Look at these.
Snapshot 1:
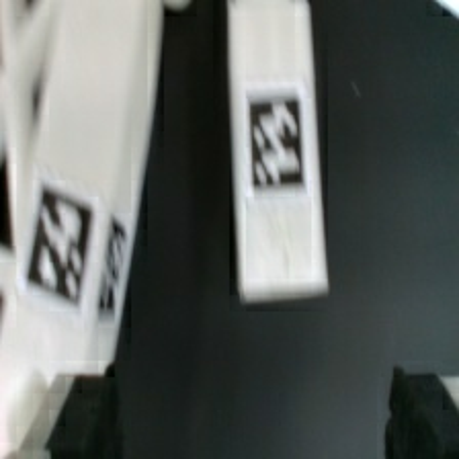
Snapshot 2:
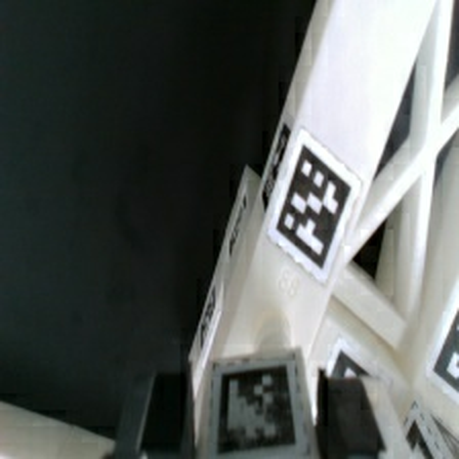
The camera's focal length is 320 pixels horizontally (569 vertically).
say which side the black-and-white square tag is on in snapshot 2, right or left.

Right

